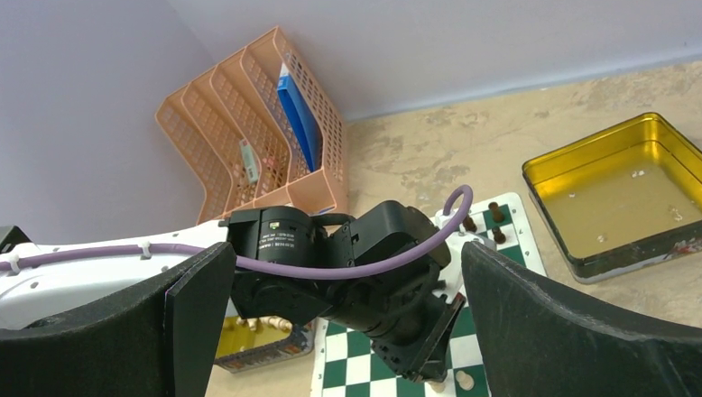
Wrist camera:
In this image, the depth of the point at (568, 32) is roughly 0.635 meters.
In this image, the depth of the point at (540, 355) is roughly 0.087 meters.
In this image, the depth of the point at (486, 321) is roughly 0.121 meters.
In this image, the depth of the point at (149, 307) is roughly 0.087 meters.
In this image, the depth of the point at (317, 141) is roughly 0.818 meters.
